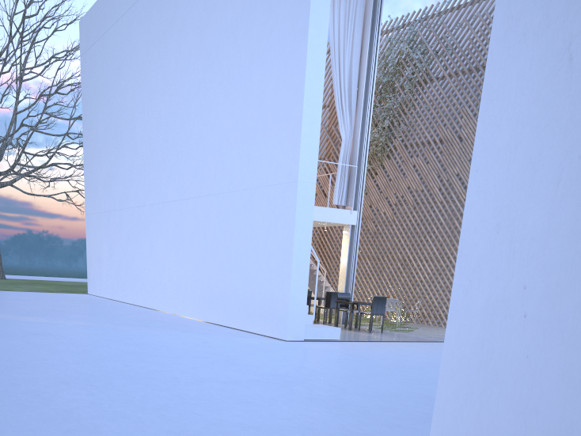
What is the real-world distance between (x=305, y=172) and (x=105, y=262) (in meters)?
6.37

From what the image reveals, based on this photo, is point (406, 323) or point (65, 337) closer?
point (65, 337)

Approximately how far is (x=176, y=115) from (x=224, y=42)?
1401mm

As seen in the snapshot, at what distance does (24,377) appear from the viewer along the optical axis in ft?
11.5

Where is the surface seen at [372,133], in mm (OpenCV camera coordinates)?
(1252, -1167, 11625)

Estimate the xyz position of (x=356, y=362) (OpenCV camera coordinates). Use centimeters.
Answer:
(53, 104, 516)

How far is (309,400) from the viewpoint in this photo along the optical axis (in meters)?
3.38

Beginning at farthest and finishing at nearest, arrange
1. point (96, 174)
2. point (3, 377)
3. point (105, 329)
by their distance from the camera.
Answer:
1. point (96, 174)
2. point (105, 329)
3. point (3, 377)

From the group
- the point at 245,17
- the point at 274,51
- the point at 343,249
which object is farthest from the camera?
the point at 343,249

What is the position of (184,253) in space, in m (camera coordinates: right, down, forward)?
(-1.33, 0.41, 8.76)

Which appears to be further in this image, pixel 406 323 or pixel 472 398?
pixel 406 323

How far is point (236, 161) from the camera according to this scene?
7.61 meters

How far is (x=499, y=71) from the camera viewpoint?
1.80 meters

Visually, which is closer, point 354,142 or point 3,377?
point 3,377

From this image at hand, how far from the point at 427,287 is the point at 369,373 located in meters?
5.84

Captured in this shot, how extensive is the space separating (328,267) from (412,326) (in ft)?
9.27

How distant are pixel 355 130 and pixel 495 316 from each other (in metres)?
7.66

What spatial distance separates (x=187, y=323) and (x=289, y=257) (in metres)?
1.91

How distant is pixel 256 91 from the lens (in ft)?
24.0

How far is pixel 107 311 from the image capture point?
29.0ft

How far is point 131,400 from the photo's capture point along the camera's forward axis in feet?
10.1

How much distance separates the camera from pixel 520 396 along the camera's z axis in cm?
155

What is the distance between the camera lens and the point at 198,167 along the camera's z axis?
27.8 feet
